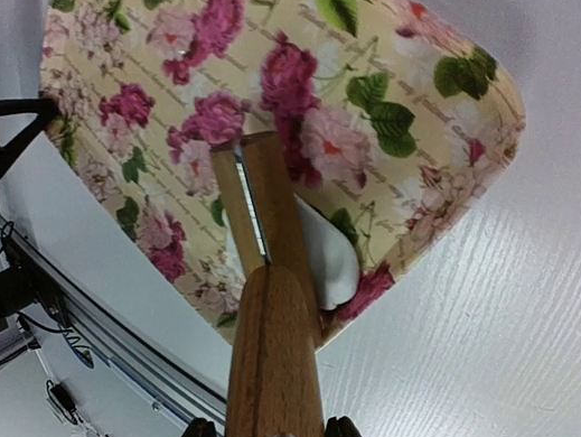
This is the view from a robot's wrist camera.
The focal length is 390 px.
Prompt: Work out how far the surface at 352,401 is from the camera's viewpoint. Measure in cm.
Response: It's about 21.7 cm away.

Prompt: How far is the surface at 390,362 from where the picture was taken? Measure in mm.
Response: Approximately 190 mm.

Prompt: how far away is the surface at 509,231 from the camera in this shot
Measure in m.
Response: Estimated at 0.134 m.

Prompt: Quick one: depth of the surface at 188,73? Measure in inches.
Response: It's about 7.4 in away.

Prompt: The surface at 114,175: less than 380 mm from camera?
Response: Yes.

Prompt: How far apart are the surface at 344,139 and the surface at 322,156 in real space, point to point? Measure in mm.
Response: Around 13 mm, point to point.

